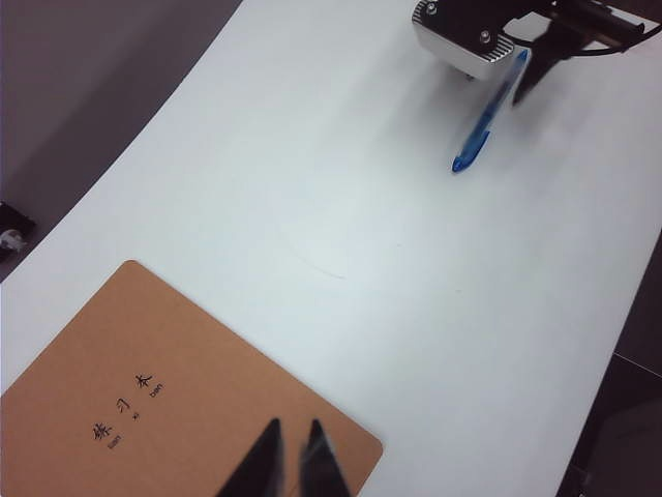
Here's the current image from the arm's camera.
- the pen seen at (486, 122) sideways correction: Right by 13.5 centimeters
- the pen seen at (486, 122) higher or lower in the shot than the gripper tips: Higher
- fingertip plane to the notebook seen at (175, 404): 18.1 centimeters
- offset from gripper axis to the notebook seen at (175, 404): Left by 11.3 centimeters, down by 18.6 centimeters
